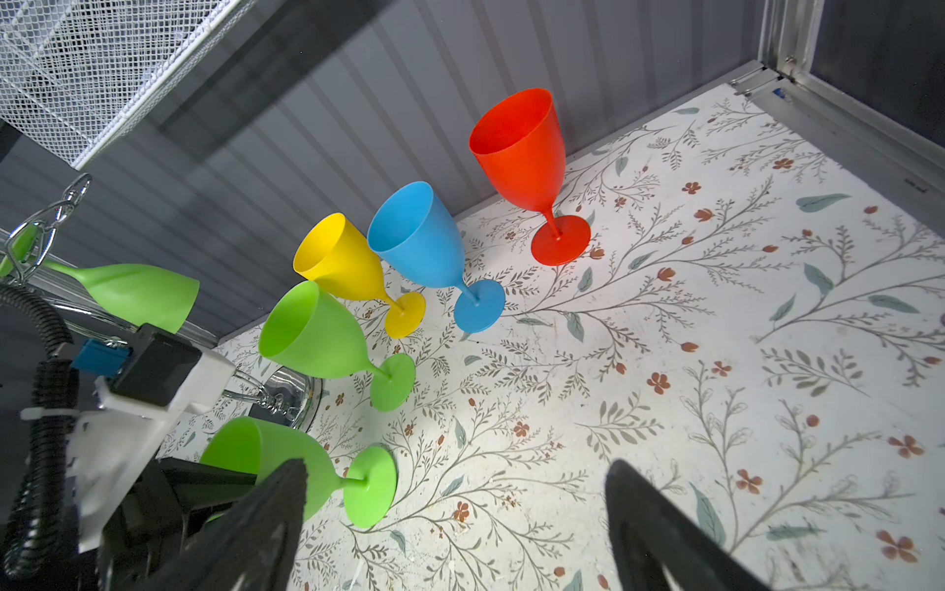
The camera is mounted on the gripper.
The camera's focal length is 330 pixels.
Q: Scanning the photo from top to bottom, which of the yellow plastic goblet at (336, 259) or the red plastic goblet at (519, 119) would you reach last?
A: the yellow plastic goblet
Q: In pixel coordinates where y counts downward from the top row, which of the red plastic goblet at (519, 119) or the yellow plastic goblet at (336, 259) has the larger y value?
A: the yellow plastic goblet
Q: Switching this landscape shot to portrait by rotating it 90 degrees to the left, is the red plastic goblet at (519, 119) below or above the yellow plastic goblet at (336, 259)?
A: above
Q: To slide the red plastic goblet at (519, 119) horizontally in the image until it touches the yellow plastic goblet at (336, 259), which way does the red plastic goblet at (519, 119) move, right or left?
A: left
